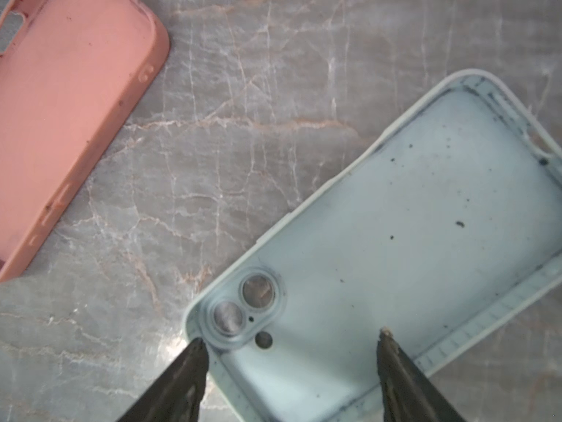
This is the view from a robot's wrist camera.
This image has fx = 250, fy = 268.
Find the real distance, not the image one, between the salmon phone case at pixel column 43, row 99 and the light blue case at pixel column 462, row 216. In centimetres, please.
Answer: approx. 20.0 centimeters
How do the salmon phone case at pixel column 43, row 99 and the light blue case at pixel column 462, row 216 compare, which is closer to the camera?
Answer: the light blue case
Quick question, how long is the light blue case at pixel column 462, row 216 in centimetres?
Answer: approx. 16.3 centimeters
